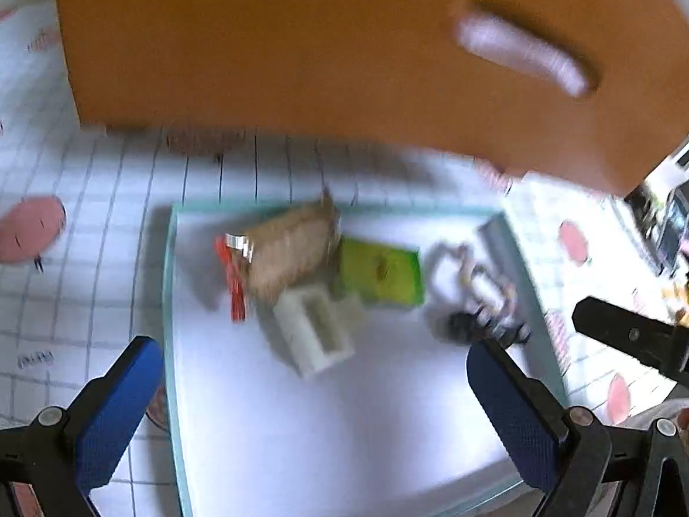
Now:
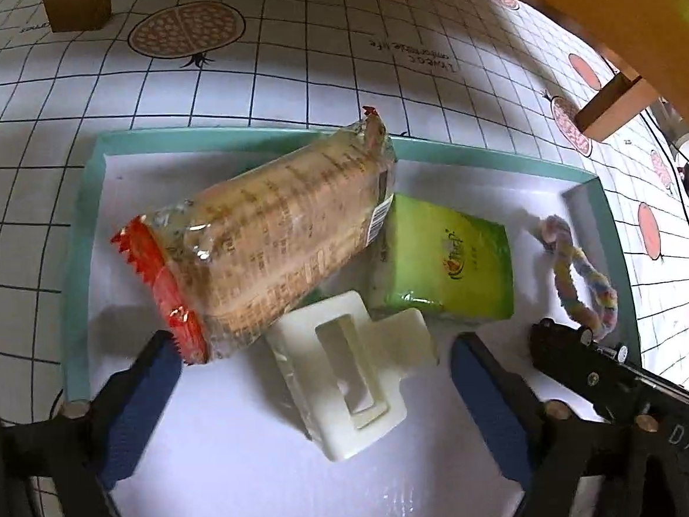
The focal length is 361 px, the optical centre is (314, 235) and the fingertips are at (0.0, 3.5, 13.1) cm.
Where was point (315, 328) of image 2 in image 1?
[300, 301]
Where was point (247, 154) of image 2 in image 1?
[258, 215]
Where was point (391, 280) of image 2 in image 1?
[342, 281]
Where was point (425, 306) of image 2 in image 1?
[364, 295]
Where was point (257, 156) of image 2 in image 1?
[264, 216]
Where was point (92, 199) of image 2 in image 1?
[172, 243]
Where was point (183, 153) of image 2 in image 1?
[221, 215]
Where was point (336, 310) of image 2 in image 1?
[312, 293]
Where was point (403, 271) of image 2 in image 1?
[348, 276]
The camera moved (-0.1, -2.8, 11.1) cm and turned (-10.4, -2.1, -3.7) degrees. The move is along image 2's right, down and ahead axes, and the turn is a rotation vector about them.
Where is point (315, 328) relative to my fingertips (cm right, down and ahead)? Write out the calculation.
In image 1: (300, 301)
Lens distortion: small
Corrected for the turn = (300, 301) rotated by (10.4, 2.1, 3.7) degrees = (311, 234)
Parallax in y = 234 - 328 = -94 px
Pixels from centre = 234 - 235 = -1 px
Depth = (focal length * move down - pixels from centre * move ahead) / parallax = (361 * (-2.8) - (-1) * 11.1) / (-94) = (-1010.8 - (-11.1)) / (-94) = -999.7 / (-94) = 10.6 cm
Right of the camera = (x - centre x) * depth / focal length = (315 - 314) * 10.6 / 361 = 0.0 cm
Down from the camera = (y - centre y) * depth / focal length = (328 - 235) * 10.6 / 361 = 2.7 cm
From the fingertips = (right, down, depth) - fingertips = (0.0, 2.7, 10.6) - (0.0, 3.5, 13.1) = (0.0, -0.8, -2.5) cm
Would the fingertips close on that exact spot? maybe
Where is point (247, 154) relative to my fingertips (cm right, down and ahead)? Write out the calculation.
In image 1: (258, 215)
Lens distortion: small
Corrected for the turn = (258, 215) rotated by (10.4, 2.1, 3.7) degrees = (274, 145)
Parallax in x = 274 - 247 = 27 px
Pixels from centre = 274 - 314 = -40 px
Depth = (focal length * move right - pixels from centre * move ahead) / parallax = (361 * (-0.1) - (-40) * 11.1) / 27 = (-36.1 - (-444)) / 27 = 407.9 / 27 = 15.1 cm
Right of the camera = (x - centre x) * depth / focal length = (247 - 314) * 15.1 / 361 = -2.8 cm
Down from the camera = (y - centre y) * depth / focal length = (154 - 235) * 15.1 / 361 = -3.4 cm
From the fingertips = (right, down, depth) - fingertips = (-2.8, -3.4, 15.1) - (0.0, 3.5, 13.1) = (-2.8, -6.9, 2.0) cm
Would the fingertips close on that exact spot? no
